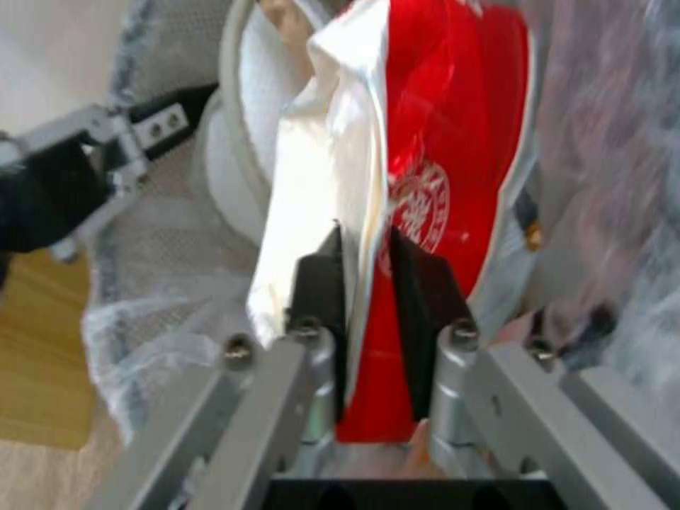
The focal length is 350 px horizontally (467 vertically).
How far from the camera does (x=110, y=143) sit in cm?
16.7

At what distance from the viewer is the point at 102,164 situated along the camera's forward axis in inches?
6.58

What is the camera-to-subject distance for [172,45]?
0.186 m

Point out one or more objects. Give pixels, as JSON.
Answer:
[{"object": "red-white paper carton", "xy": [433, 141]}]

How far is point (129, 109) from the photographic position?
0.175m

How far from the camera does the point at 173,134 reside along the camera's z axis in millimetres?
190

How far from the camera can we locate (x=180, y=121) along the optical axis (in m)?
0.192

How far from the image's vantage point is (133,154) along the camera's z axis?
0.564 ft
